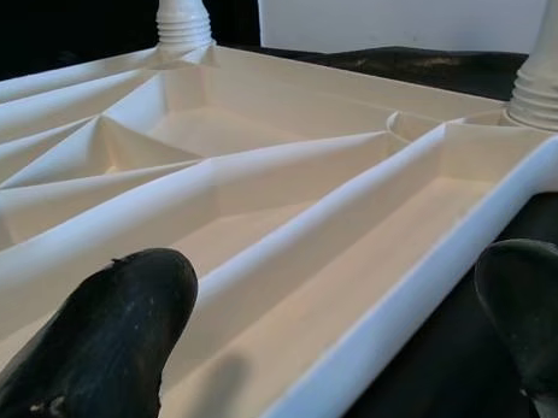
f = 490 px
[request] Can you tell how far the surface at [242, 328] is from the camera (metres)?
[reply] approx. 0.188 m
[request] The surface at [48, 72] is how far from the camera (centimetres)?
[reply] approx. 39.6 cm
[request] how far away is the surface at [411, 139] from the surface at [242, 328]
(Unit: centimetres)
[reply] approx. 16.3 cm
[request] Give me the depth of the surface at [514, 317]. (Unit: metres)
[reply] approx. 0.088 m
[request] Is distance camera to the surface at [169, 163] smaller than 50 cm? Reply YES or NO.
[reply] YES
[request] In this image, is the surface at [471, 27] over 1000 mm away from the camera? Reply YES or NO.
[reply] NO
